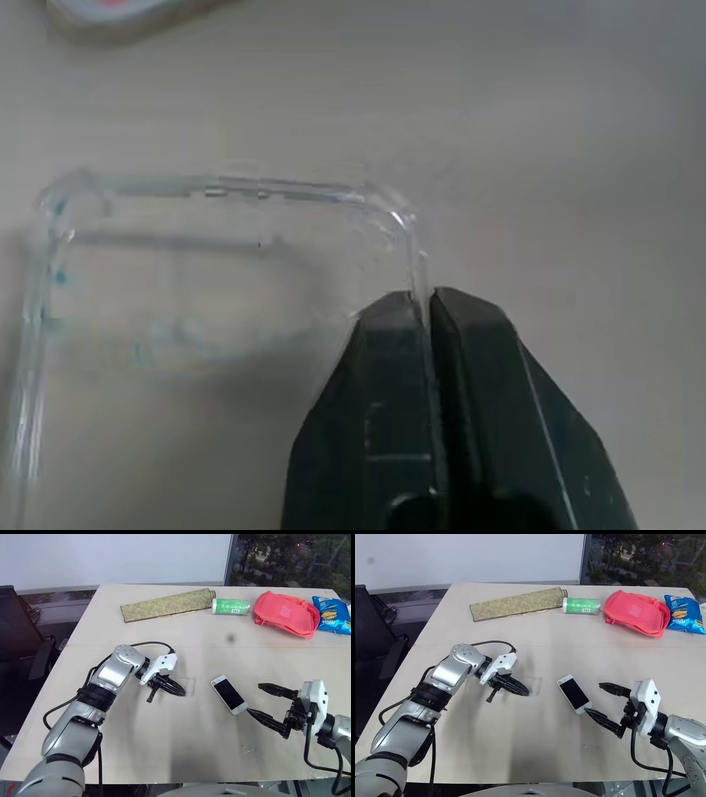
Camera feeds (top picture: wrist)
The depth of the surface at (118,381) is 10.5 cm.
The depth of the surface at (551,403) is 6.9 cm.
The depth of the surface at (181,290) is 11.5 cm.
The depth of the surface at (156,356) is 10.8 cm.
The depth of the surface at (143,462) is 10.0 cm.
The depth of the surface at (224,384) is 10.9 cm.
